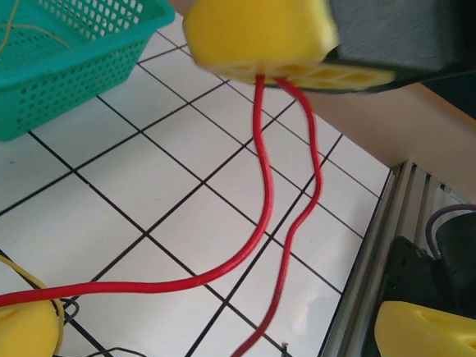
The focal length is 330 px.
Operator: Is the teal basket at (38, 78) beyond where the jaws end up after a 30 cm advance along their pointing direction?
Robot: No.
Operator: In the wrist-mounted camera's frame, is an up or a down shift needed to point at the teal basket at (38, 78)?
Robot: Up.
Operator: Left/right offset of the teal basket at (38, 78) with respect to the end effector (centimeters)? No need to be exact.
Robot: Left: 15 cm.
